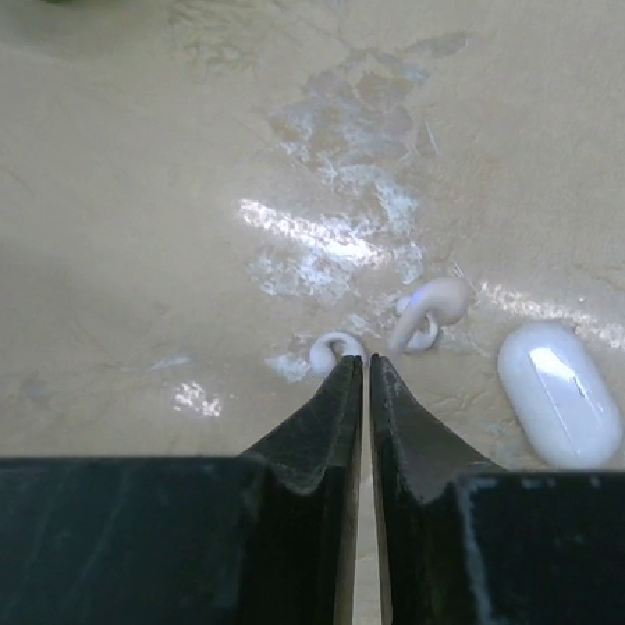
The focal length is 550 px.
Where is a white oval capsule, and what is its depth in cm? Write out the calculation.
Pixel: (563, 404)
Opposite edges: (518, 417), (600, 376)
Apparent size = √((600 − 518)² + (417 − 376)²) = 92 px
True size ≈ 3.8 cm
Depth = focal length × true size ÷ apparent size = 550 × 3.8 ÷ 92 = 22.7 cm
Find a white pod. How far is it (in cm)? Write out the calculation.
Pixel: (322, 357)
Opposite edges: (310, 358), (363, 346)
Apparent size = √((363 − 310)² + (358 − 346)²) = 54 px
True size ≈ 2.7 cm
Depth = focal length × true size ÷ apparent size = 550 × 2.7 ÷ 54 = 27.5 cm
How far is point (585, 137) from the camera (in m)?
0.265
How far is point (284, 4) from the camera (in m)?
0.315
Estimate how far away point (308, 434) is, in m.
0.089
